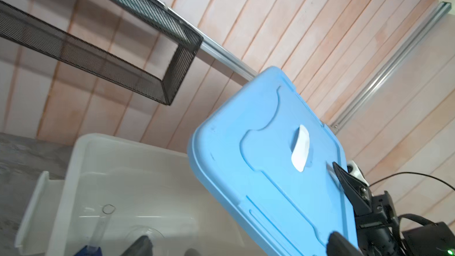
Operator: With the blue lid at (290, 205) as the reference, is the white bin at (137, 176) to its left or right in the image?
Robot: left
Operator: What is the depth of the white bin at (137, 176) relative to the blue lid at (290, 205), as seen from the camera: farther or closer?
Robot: farther
